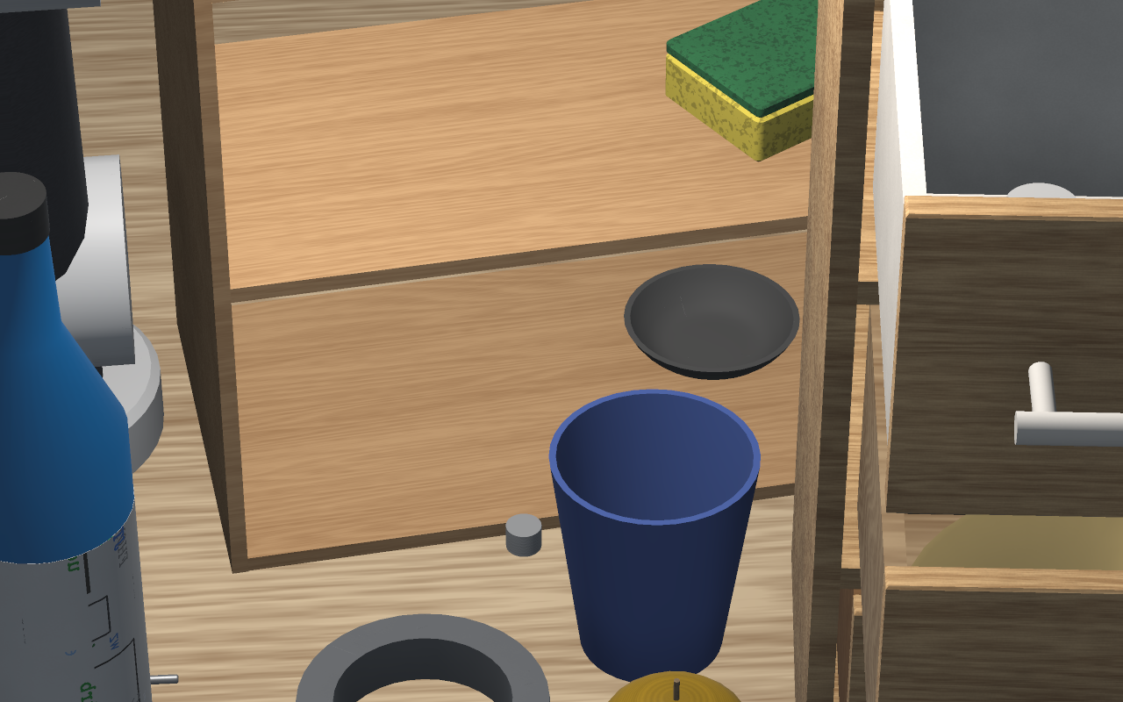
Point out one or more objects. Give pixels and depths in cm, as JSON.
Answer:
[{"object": "cap", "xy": [524, 535], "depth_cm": 177.9}]

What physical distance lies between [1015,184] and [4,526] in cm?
41.2

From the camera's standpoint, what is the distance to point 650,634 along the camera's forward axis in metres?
1.696

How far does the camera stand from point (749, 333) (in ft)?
6.216

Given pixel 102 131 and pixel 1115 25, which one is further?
pixel 102 131

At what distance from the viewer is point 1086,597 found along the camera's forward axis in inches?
53.17

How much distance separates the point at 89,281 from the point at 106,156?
72 millimetres

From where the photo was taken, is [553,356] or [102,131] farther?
[102,131]

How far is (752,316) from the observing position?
190.2 cm

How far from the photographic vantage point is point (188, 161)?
67.75 inches

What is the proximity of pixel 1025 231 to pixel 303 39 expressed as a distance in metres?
0.617

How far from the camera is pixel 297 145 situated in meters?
1.762

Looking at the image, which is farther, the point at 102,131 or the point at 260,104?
the point at 102,131

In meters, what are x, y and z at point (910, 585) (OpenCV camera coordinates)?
(0.119, 0.080, 1.351)

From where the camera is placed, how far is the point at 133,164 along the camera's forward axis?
79.62 inches

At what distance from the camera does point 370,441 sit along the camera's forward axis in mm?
1838

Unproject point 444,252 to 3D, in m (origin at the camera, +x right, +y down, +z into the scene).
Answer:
(-0.050, -0.042, 1.700)

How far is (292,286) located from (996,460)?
0.436 meters
